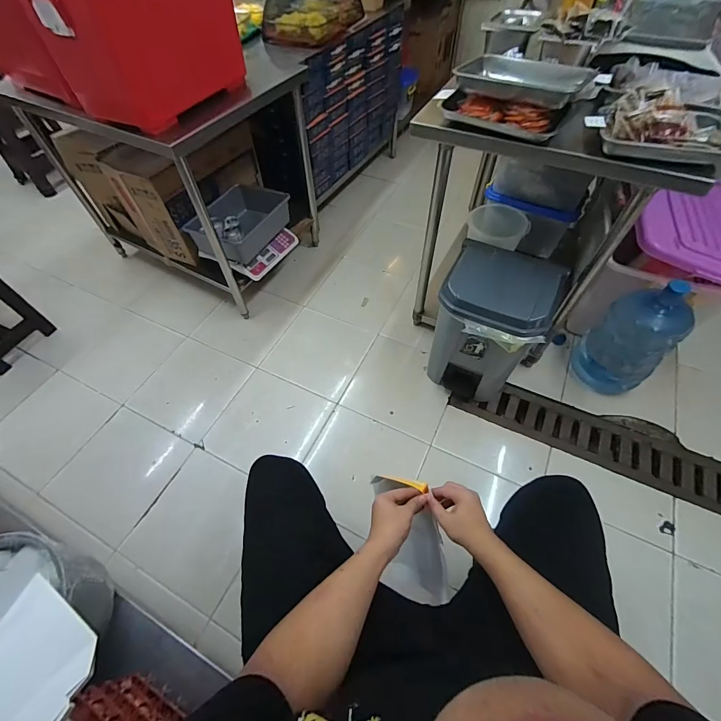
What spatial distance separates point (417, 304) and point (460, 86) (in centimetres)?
77.2

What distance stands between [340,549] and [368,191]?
1.924 m

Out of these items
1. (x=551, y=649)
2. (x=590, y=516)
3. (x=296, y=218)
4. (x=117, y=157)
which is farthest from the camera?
(x=296, y=218)

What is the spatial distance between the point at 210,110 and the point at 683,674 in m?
2.162

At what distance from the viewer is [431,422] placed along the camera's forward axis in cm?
134.6

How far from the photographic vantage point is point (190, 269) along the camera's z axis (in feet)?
5.283

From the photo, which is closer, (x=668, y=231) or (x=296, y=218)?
(x=668, y=231)

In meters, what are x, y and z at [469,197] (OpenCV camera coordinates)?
(0.621, -0.928, 2.038)

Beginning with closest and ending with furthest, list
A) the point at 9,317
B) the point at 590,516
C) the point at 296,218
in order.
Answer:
the point at 590,516 → the point at 9,317 → the point at 296,218

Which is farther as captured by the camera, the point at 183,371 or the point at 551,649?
the point at 183,371

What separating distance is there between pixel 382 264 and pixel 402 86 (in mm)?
1130

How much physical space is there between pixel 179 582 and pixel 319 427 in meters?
0.660

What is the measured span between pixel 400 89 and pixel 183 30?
1.477 metres

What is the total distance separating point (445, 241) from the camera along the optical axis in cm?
217.8

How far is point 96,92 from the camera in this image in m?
0.967

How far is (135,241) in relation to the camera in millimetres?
1692

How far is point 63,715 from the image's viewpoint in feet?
1.081

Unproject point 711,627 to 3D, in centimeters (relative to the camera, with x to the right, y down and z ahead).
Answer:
(98.5, 75.1, 99.9)

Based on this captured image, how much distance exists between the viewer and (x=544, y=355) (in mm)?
1456

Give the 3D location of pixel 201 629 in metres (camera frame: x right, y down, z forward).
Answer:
(-0.460, 0.777, 0.990)

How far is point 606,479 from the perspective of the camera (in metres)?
1.196

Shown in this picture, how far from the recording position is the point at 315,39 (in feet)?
4.702

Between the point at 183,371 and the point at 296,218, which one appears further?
the point at 296,218
